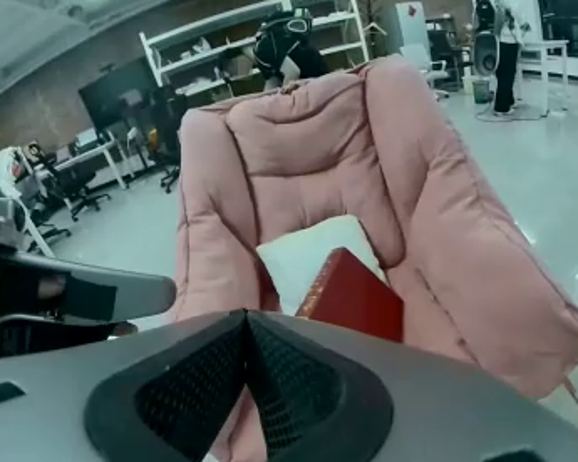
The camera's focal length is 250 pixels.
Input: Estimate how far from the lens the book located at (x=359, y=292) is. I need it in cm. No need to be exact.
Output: 44 cm
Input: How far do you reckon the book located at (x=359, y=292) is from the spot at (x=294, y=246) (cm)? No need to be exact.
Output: 17 cm
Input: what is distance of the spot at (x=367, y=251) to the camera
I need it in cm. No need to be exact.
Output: 54 cm
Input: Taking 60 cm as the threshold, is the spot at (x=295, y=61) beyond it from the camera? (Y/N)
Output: Y
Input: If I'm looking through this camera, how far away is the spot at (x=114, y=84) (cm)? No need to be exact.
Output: 261 cm
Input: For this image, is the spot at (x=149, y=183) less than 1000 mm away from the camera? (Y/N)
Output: N
